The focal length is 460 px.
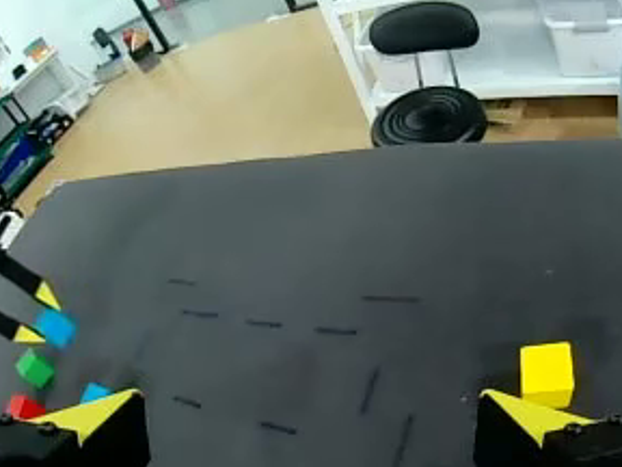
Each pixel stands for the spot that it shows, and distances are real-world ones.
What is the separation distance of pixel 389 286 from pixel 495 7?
1763mm

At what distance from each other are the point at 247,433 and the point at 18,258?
62.0 centimetres

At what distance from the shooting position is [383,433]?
0.885 ft

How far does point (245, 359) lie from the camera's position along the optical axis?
0.355 metres

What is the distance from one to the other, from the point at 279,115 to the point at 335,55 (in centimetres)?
59.8

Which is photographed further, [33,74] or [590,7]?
[33,74]

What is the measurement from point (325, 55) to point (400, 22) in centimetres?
158.9

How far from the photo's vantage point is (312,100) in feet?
7.452

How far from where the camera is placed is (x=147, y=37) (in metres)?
4.041

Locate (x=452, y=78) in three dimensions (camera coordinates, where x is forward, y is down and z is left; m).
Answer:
(1.580, -0.579, -0.524)

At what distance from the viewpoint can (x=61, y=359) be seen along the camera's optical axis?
17.82 inches

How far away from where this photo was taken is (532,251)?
1.026ft

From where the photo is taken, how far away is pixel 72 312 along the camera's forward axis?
1.654ft

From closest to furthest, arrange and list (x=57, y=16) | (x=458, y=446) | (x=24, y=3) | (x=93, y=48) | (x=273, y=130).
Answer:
(x=458, y=446) → (x=273, y=130) → (x=24, y=3) → (x=57, y=16) → (x=93, y=48)

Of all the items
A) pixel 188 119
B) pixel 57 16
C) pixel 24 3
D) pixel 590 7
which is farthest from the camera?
pixel 57 16

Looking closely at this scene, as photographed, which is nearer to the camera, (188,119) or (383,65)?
(383,65)

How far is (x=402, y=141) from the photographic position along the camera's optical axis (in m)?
1.127

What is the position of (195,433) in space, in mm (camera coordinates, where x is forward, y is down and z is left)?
(324, 155, 91)

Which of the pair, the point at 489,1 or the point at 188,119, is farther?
the point at 188,119

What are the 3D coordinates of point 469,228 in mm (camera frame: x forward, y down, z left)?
(353, -5, -128)

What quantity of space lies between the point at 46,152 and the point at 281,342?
430.7 centimetres

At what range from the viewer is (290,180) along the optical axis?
497mm

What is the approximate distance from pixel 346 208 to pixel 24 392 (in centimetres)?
43.0
